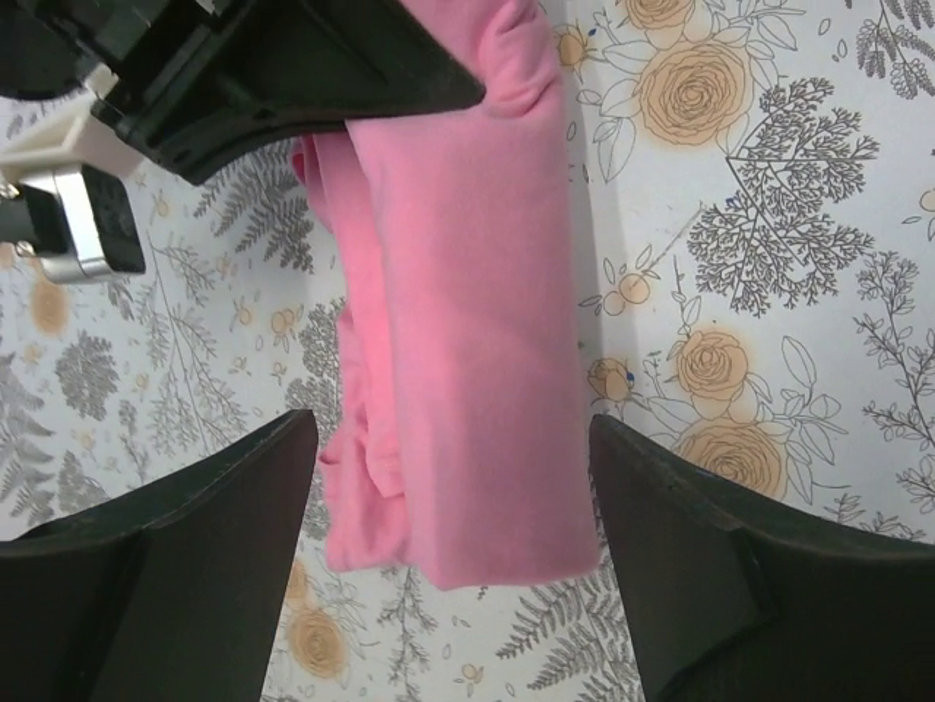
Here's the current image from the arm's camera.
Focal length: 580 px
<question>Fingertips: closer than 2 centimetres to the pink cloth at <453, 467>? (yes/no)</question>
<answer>no</answer>
